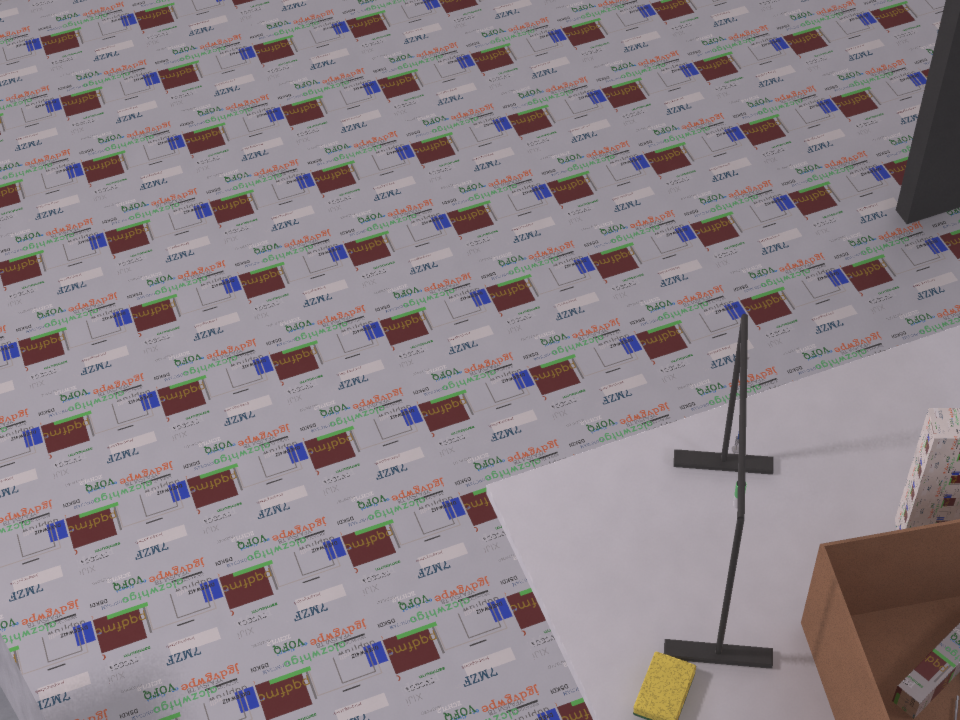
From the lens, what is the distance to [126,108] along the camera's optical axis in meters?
4.518

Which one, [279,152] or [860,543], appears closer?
[860,543]

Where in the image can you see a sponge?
(664,688)

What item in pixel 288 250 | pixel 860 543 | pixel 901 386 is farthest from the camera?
pixel 288 250

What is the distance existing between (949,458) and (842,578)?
0.231 metres

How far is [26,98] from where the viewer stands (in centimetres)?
455.8

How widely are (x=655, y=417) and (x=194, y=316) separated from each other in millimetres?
1169

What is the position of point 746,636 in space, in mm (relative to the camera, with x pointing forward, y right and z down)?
(2433, 400, 415)

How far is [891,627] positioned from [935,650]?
0.306 feet

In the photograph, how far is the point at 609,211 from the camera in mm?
4209

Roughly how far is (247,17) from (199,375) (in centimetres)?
133.9

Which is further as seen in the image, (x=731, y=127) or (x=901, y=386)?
(x=731, y=127)

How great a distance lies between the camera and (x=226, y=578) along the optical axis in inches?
139.63

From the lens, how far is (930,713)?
2.342 meters

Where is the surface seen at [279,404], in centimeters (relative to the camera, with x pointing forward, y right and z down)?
(384.5, -47.5, 10.5)

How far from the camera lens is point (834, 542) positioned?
2275 millimetres

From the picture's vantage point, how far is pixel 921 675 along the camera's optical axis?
7.636ft

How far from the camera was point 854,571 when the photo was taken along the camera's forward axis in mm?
2343
